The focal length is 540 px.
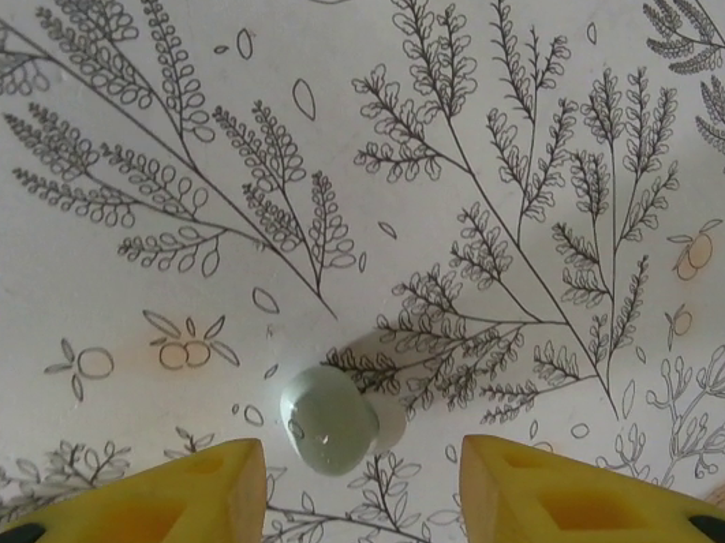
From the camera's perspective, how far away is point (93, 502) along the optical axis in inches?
2.71

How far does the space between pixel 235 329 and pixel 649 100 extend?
0.344 feet

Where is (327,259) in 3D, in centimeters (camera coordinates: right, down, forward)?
(-0.7, -0.2, 10.2)

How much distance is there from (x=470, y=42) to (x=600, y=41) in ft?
0.11

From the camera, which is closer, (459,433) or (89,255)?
(89,255)

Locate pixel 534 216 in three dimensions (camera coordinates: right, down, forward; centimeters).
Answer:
(3.8, -1.2, 11.8)

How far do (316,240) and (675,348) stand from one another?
0.11 meters

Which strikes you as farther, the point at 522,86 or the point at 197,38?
the point at 522,86

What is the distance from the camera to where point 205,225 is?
0.300 ft

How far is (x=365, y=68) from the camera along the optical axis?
0.09 m

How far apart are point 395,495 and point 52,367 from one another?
78 millimetres

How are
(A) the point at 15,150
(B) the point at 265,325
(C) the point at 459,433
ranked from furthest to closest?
1. (C) the point at 459,433
2. (B) the point at 265,325
3. (A) the point at 15,150

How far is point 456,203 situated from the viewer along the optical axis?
10.9 cm

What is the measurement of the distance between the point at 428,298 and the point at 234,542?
0.06 metres

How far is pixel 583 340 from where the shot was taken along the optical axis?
0.439 feet

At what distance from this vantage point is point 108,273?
0.09 metres

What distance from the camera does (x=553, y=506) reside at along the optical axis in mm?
72

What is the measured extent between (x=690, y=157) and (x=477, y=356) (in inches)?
2.89

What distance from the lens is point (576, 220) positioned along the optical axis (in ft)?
0.40

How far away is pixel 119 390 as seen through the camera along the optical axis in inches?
3.68

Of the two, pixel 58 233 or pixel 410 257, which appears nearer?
pixel 58 233

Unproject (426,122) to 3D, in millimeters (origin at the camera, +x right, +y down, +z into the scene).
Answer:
(12, -29, 102)

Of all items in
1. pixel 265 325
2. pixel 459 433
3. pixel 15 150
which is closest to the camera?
pixel 15 150
